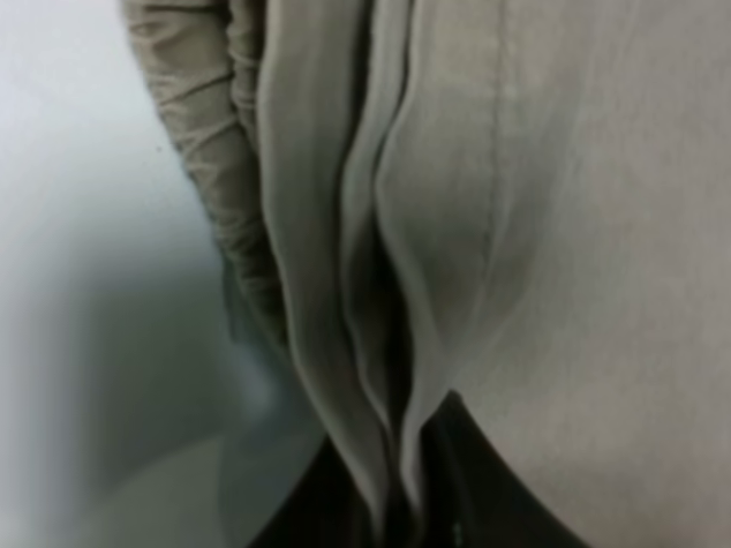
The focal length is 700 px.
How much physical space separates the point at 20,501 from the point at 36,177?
0.04 m

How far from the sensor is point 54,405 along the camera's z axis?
0.09 m

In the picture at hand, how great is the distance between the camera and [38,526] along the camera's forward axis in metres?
0.09

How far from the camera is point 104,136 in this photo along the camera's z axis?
0.09 m

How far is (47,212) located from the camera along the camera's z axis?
85 millimetres

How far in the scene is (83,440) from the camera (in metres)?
0.09

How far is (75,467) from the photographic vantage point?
0.290ft

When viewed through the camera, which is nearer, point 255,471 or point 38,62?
point 38,62

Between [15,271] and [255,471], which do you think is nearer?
[15,271]

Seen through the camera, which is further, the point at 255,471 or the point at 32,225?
the point at 255,471

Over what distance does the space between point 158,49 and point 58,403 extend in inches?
1.81

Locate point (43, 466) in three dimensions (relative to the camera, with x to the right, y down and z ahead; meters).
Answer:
(-0.039, 0.023, 0.086)

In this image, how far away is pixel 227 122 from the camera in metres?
0.10

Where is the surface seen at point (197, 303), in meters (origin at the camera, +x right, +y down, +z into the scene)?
(-0.023, 0.004, 0.097)

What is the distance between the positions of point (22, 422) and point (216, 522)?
0.03 meters

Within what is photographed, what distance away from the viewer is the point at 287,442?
108mm

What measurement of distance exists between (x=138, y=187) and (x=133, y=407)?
0.03m
